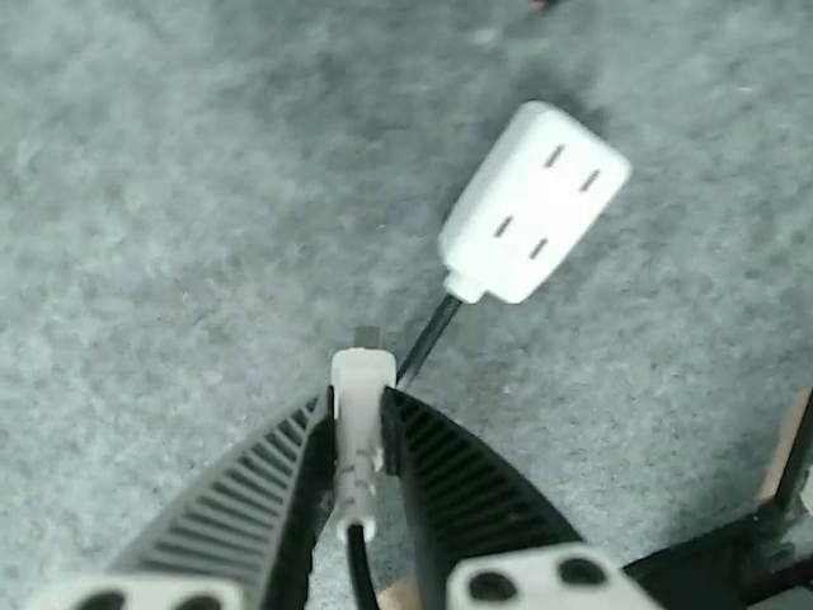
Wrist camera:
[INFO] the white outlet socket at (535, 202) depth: 15.3 cm
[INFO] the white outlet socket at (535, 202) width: 3.4 cm
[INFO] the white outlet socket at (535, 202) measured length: 5.8 cm
